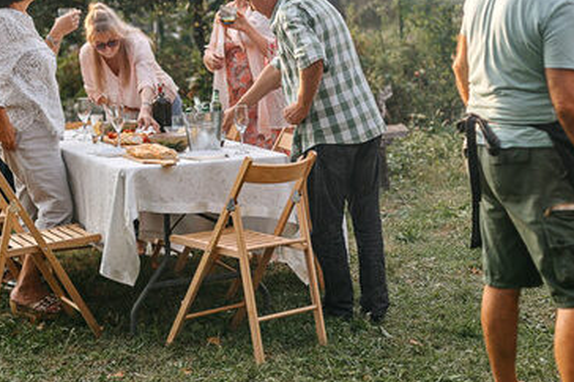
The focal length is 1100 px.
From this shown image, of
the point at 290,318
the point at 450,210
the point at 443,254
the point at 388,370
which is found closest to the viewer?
the point at 388,370

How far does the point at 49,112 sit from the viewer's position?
224 inches

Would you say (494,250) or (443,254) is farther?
(443,254)

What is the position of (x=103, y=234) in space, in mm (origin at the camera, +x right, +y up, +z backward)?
(-875, -202, -5410)

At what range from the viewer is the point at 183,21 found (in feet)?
35.2

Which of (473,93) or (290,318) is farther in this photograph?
(290,318)

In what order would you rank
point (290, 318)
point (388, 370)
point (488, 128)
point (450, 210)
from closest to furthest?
point (488, 128) < point (388, 370) < point (290, 318) < point (450, 210)

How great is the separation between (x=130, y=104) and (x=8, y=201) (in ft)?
4.61

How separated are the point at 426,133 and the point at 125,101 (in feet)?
17.6

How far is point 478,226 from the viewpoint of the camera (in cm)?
391

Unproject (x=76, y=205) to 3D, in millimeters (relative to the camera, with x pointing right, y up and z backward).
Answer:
(-1103, -73, -5948)

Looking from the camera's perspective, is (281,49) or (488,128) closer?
(488,128)

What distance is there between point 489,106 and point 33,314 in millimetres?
3125

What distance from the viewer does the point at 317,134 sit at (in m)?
5.13

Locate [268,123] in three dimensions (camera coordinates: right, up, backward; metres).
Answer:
(-0.10, 0.37, -6.13)

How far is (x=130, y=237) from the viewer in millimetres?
5201

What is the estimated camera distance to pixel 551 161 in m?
3.36

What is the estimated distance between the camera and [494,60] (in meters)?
3.43

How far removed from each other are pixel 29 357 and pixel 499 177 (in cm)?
260

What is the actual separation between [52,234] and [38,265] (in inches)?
6.6

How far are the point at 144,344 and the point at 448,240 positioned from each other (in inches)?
104

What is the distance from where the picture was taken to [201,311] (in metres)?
5.35

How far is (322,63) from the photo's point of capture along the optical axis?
5031 mm
